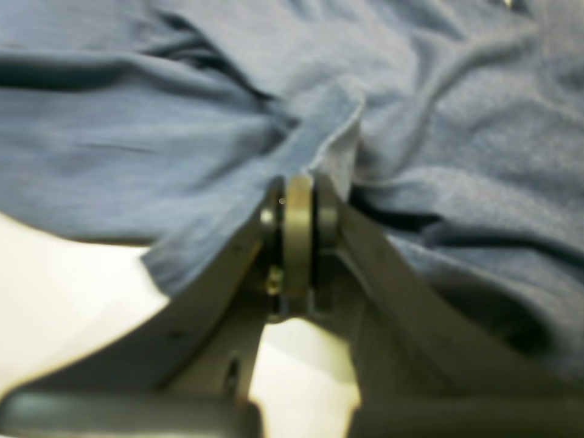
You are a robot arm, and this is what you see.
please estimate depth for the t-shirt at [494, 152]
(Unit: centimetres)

19.7 centimetres.

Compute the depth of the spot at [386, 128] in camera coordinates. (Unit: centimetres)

Roughly 19.2 centimetres from the viewpoint.

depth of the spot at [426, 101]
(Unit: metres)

0.199 metres from the camera.

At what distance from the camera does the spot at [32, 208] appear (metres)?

Somewhere near 0.212 metres.

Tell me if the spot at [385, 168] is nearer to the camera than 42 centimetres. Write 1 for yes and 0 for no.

1

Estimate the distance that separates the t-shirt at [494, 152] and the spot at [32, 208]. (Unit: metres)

Approximately 0.285 metres.

